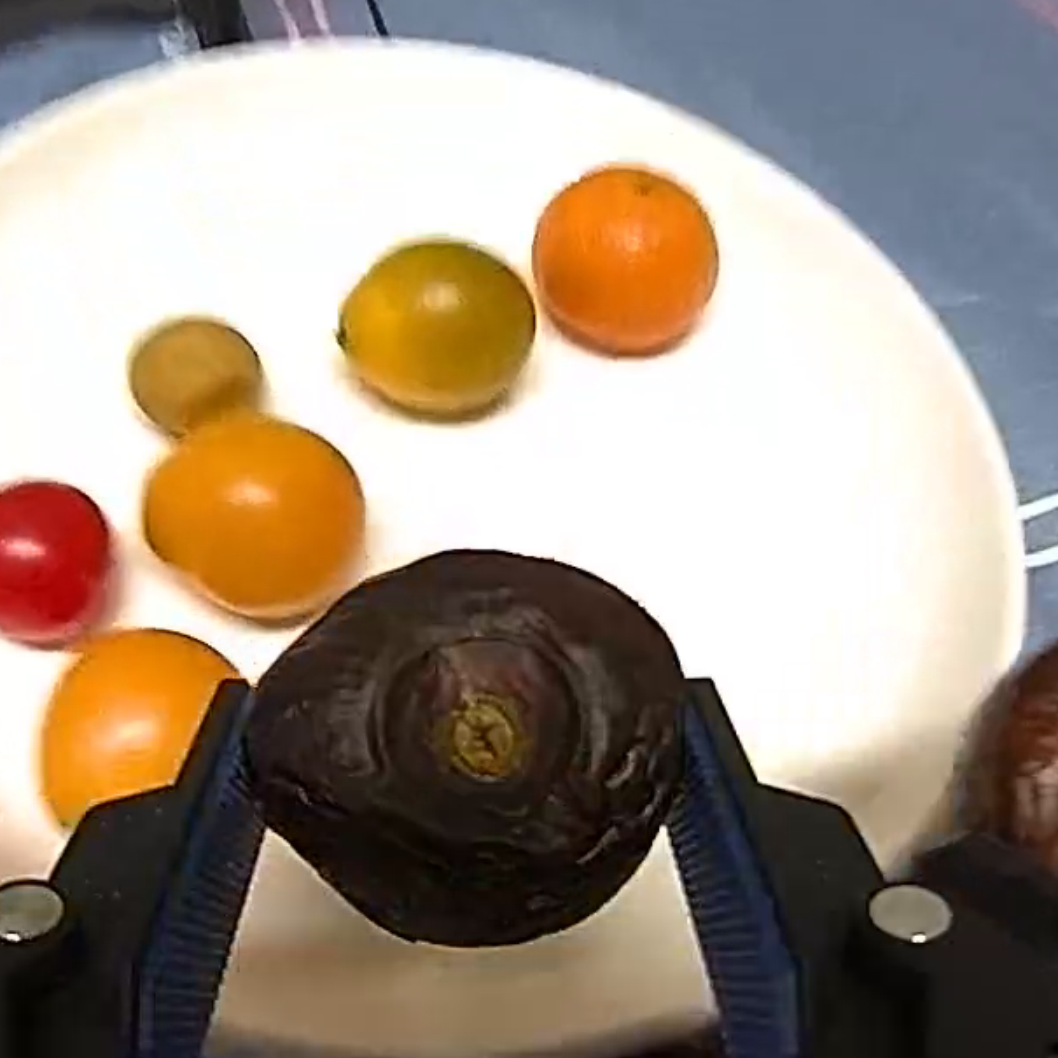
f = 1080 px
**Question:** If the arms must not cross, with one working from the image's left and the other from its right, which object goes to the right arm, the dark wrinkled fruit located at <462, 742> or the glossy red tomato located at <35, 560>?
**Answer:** The dark wrinkled fruit.

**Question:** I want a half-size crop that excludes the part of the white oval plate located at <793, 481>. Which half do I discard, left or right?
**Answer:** Right.

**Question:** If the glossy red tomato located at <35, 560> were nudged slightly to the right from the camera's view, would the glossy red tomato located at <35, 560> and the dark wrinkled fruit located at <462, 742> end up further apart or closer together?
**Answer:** Closer together.

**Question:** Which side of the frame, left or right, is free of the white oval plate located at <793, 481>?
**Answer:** Left.

